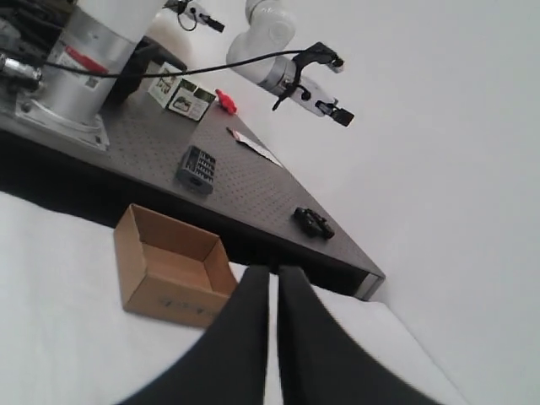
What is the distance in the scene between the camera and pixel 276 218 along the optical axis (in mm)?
887

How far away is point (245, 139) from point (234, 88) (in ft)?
2.02

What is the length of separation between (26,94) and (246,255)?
441 mm

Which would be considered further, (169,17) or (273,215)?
(169,17)

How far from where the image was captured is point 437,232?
3.192 feet

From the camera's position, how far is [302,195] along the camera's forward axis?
1.25 m

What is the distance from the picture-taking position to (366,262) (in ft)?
3.40

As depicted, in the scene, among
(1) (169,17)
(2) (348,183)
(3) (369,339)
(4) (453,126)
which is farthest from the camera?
(1) (169,17)

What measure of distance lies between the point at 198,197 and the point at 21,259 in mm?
317

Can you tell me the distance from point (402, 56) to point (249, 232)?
30.21 inches

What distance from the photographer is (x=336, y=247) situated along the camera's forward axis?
0.98 metres

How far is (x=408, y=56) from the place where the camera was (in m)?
1.20

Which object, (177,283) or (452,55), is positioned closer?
(177,283)

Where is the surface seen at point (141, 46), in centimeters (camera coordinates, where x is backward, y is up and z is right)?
(-89.6, 29.4, -27.6)

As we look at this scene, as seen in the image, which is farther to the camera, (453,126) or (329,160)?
(329,160)

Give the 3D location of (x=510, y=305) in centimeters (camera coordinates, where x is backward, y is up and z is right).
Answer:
(-81.2, -23.3, 46.1)

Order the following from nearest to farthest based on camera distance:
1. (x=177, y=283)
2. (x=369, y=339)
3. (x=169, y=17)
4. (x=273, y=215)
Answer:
(x=177, y=283), (x=369, y=339), (x=273, y=215), (x=169, y=17)

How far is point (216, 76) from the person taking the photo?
7.134 ft

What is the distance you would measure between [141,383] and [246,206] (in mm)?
473

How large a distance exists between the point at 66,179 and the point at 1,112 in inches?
4.38

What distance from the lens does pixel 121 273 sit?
492mm

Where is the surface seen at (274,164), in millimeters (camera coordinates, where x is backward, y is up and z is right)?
(-1400, 66, 13)

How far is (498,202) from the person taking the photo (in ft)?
2.93
